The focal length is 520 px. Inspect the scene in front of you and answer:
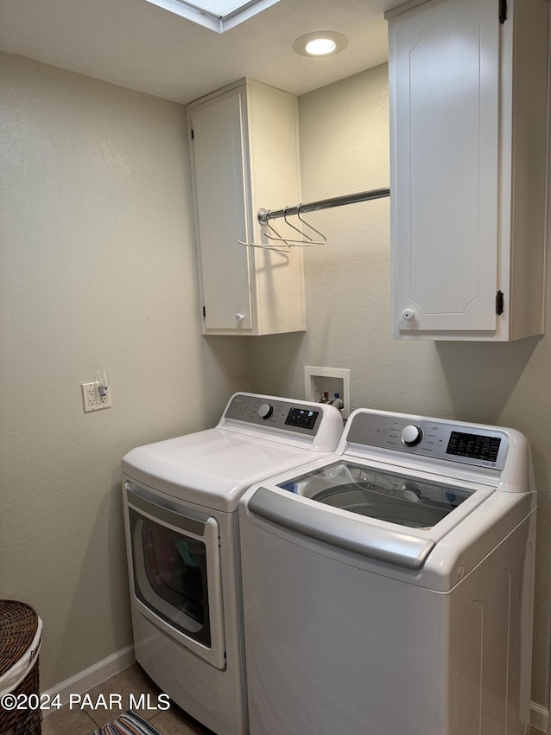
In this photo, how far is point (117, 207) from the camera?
205 centimetres

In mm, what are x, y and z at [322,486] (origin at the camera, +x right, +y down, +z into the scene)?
(146, 368, 1598)

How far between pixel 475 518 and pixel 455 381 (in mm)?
665

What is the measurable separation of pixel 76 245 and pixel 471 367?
1513 millimetres

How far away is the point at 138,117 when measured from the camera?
82.2 inches

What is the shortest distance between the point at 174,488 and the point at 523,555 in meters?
1.09

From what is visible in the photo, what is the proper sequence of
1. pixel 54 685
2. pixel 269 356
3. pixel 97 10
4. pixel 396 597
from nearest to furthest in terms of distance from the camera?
pixel 396 597, pixel 97 10, pixel 54 685, pixel 269 356

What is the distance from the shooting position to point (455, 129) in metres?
1.45

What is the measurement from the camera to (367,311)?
2090mm

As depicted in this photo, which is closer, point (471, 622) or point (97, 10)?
point (471, 622)

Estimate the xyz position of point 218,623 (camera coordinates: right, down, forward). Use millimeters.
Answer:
(-181, 802, 1621)

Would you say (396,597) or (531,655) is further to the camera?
(531,655)

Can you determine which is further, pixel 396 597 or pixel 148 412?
pixel 148 412

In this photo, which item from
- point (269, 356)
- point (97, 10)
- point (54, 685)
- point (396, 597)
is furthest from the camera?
point (269, 356)

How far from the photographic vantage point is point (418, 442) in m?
1.68

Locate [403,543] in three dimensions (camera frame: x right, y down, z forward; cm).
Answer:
(29, 40, 116)

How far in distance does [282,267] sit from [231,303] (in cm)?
27

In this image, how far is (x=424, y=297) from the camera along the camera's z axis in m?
1.56

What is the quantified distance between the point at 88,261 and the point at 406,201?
1.19 metres

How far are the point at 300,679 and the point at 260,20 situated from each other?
75.3 inches

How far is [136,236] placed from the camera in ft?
6.93

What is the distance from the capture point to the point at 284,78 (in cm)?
201

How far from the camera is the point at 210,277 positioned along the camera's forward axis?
2273mm
